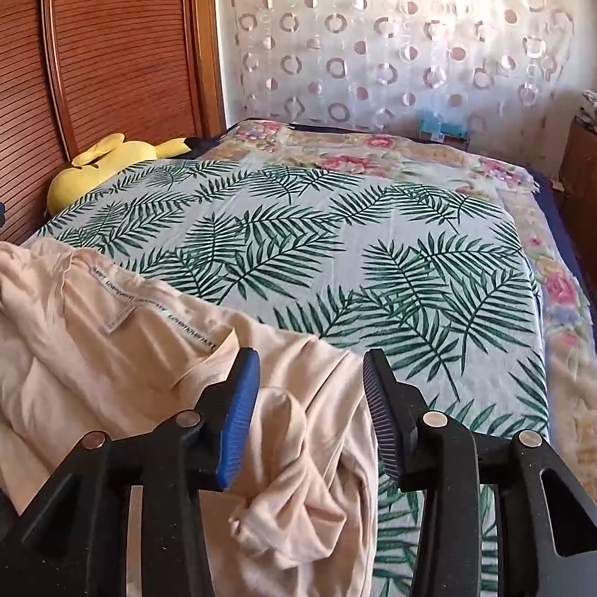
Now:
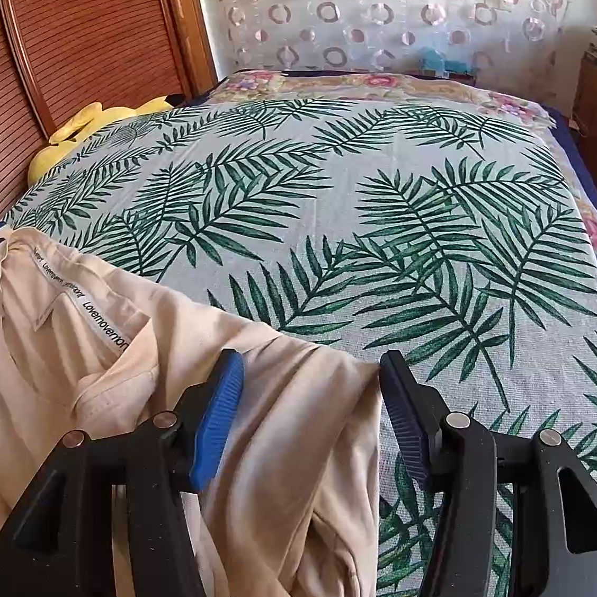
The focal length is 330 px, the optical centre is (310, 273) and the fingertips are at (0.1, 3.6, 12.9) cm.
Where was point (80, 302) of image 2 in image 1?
[165, 314]
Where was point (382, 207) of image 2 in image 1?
[380, 268]
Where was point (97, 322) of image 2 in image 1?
[184, 329]
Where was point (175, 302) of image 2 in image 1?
[246, 320]
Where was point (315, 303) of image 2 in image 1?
[334, 329]
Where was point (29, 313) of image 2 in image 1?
[96, 318]
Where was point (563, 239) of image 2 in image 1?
[510, 295]
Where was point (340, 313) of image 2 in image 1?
[351, 337]
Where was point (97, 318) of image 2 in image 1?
[183, 326]
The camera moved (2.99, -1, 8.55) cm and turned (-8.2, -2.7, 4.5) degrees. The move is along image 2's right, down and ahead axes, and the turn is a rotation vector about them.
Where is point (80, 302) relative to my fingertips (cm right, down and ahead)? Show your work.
In image 1: (165, 314)
Lens distortion: too large to triangulate
Depth ≈ 14.6 cm
Right of the camera ≈ -12.5 cm
Down from the camera ≈ 1.6 cm
From the fingertips = (right, down, depth) - fingertips = (-12.5, 1.6, 14.6) - (0.1, 3.6, 12.9) = (-12.6, -2.0, 1.7) cm
If I closed now, would that point be between the fingertips? no
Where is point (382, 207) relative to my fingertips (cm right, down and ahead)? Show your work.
In image 1: (380, 268)
Lens distortion: small
With the camera's turn undone = (380, 268) rotated by (8.2, 2.7, -4.5) degrees = (395, 214)
Parallax in x = 395 - 382 = 13 px
Pixels from centre = 395 - 310 = 85 px
Depth = (focal length * move right - pixels from centre * move ahead) / parallax = (330 * 2.99 - 85 * 8.55) / 13 = (986.7 - 726.75) / 13 = 259.95 / 13 = 20.0 cm
Right of the camera ≈ 4.5 cm
Down from the camera ≈ -4.1 cm
From the fingertips = (right, down, depth) - fingertips = (4.5, -4.1, 20.0) - (0.1, 3.6, 12.9) = (4.4, -7.7, 7.1) cm
If I closed now, would that point be between the fingertips? no
